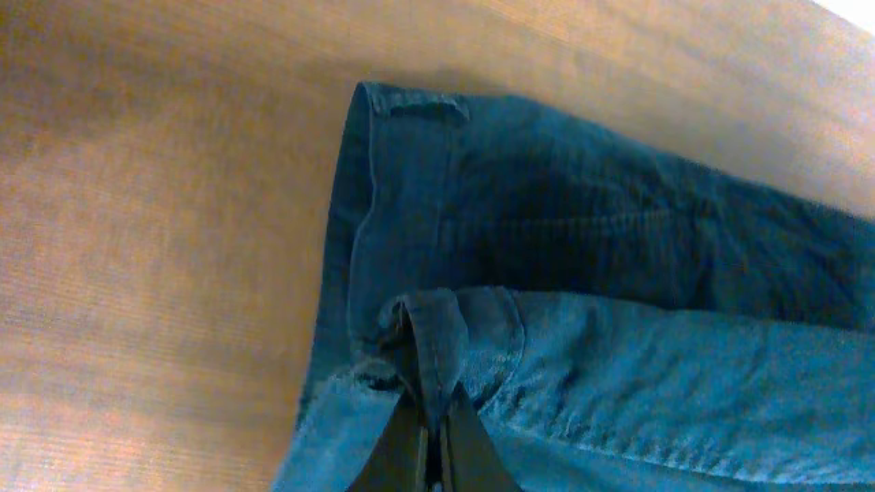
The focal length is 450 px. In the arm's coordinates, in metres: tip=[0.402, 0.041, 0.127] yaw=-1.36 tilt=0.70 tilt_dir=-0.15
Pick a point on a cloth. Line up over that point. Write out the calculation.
Cloth: pixel (484, 196)
Going straight down, the gripper lands at: (358, 361)
Offset right in the picture ~ 0.065 m
Offset up in the picture ~ 0.089 m
Picture right, in the arm's axes = (cos(yaw), sin(yaw)) = (cos(-1.36), sin(-1.36)) = (0.209, -0.978)
Picture up, in the arm's axes = (-sin(yaw), cos(yaw)) = (0.978, 0.209)
Move = offset right * picture right + offset up * picture up = 0.065 * (0.209, -0.978) + 0.089 * (0.978, 0.209) = (0.101, -0.045) m
Goal = tip + move = (0.402, 0.041) + (0.101, -0.045) = (0.503, -0.004) m
Distance to move = sqrt(0.101**2 + (-0.045)**2) = 0.111 m
Lined up to begin with (within 0.02 m)? 0.111 >= 0.02, so no
